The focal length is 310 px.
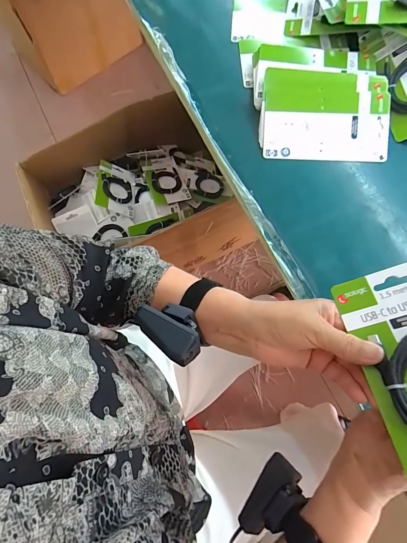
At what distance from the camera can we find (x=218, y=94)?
1.613ft

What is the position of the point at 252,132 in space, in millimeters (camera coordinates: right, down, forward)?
(76, -213, 473)

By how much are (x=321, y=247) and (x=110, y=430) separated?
34.0cm

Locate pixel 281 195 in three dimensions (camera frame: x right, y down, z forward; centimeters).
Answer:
(11.4, -11.0, 44.7)

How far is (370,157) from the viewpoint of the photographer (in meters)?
0.458

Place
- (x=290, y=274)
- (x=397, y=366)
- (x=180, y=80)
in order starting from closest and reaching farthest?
(x=397, y=366)
(x=290, y=274)
(x=180, y=80)

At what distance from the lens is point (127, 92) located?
4.635 feet

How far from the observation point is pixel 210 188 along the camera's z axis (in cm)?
88.4

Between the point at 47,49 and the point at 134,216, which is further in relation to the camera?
the point at 47,49

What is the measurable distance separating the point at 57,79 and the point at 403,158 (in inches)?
57.14

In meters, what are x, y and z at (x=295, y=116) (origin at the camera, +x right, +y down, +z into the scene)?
(0.137, -0.232, 0.459)

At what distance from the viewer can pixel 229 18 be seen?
541mm

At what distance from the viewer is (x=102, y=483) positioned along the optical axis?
0.707ft

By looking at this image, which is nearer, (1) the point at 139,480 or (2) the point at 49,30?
(1) the point at 139,480

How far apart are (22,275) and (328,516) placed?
311 millimetres

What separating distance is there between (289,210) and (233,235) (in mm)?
549

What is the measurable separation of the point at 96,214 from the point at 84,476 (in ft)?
2.295

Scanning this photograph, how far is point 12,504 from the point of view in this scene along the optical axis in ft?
0.499

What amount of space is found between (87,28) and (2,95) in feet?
1.800

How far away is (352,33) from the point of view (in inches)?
20.03

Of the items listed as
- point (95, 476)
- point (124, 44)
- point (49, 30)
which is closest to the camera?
point (95, 476)

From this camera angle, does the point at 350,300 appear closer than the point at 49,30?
Yes

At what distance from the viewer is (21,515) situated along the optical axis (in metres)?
0.153
